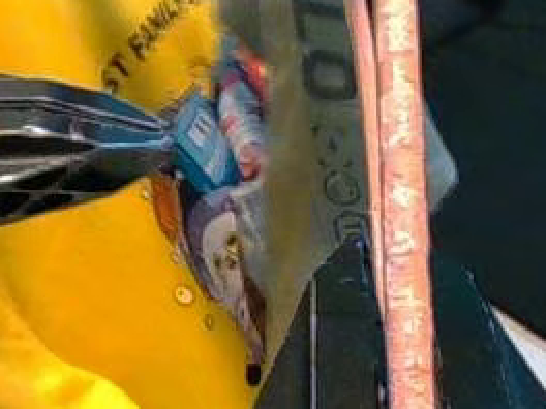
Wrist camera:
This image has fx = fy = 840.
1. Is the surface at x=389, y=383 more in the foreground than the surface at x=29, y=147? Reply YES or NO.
YES
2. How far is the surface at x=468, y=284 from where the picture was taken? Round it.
~9 cm
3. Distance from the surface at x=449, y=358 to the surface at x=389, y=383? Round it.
~1 cm
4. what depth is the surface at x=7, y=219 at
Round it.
~19 cm
